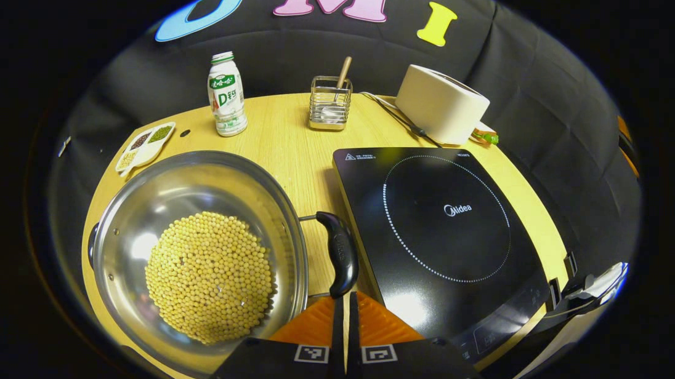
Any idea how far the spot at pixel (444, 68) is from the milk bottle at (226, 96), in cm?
85.2 cm
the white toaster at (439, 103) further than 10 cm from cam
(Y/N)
Y
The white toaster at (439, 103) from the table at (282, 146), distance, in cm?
32.8 cm
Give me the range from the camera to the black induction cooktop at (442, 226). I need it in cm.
18.6 cm
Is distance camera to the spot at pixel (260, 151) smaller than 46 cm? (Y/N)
Y
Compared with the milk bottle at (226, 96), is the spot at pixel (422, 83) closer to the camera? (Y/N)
N
